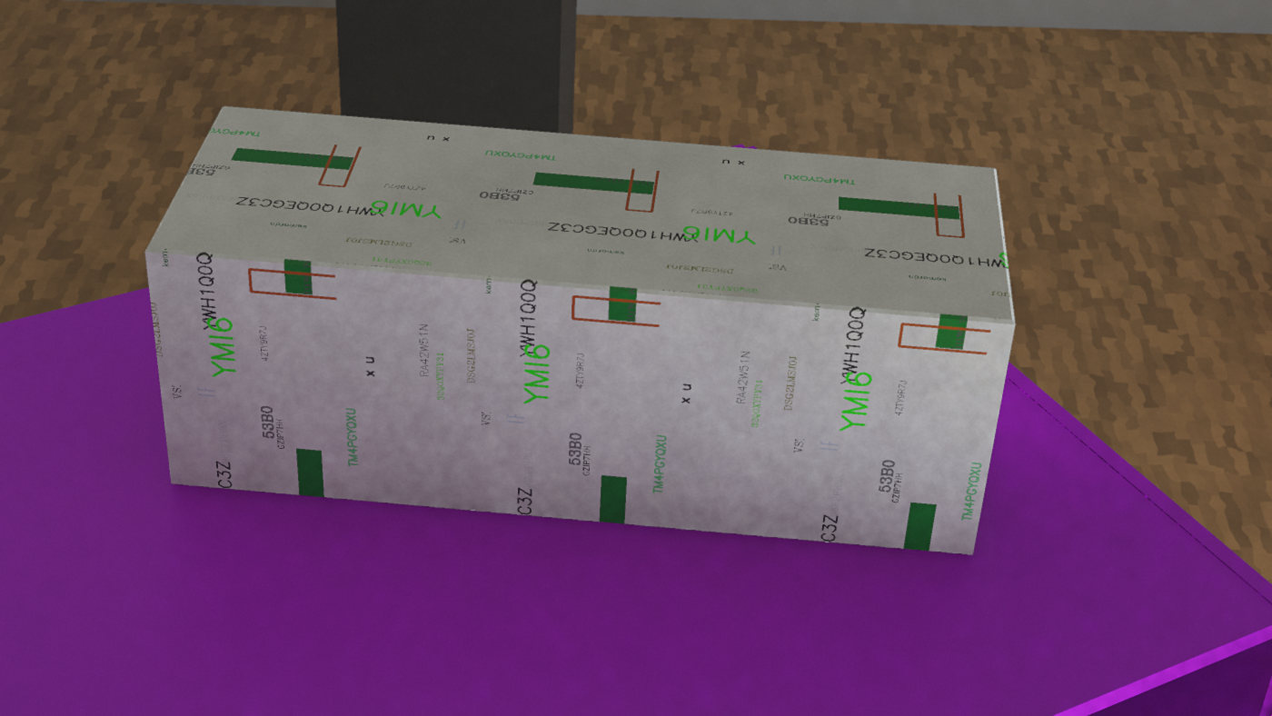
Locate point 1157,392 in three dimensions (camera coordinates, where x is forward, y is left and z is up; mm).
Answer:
(2382, -615, -41)

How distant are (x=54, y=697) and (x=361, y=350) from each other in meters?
0.109

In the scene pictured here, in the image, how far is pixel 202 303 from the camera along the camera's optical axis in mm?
494

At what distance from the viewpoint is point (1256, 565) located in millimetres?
2133

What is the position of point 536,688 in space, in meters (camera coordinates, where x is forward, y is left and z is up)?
(0.474, 0.023, -0.077)

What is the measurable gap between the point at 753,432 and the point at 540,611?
0.069m

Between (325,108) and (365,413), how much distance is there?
2407 mm

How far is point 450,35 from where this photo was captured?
6.919ft

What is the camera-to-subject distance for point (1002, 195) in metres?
2.743

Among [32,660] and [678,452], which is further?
[678,452]

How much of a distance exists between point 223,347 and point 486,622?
9.5 cm

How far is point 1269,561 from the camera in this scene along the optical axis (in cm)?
213.9

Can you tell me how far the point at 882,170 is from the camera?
534 mm

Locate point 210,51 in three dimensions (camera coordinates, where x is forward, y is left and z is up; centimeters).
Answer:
(298.7, 62.9, 45.3)

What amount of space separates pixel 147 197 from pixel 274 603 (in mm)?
2233

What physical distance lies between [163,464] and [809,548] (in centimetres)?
17.2

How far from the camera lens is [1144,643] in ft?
1.627

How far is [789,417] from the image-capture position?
49.9 centimetres

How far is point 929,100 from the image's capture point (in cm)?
296.1
